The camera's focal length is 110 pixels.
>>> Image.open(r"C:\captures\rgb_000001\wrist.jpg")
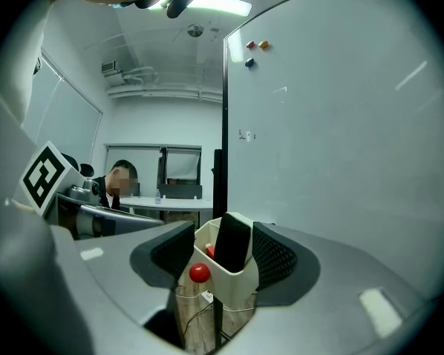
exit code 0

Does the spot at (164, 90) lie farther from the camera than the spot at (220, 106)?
no
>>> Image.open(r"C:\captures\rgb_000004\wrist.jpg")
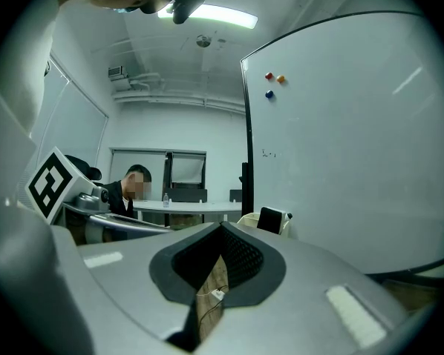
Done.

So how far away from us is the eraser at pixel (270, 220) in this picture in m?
0.22
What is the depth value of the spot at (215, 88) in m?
2.21
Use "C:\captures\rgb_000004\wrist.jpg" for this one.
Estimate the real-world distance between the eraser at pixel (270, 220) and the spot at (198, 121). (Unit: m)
2.46
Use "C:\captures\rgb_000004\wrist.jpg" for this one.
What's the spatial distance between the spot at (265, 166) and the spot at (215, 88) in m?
2.82
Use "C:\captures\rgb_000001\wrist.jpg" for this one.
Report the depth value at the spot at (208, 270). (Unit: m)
0.14
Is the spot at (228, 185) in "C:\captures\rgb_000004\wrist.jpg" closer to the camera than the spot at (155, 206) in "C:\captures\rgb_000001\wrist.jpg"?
no
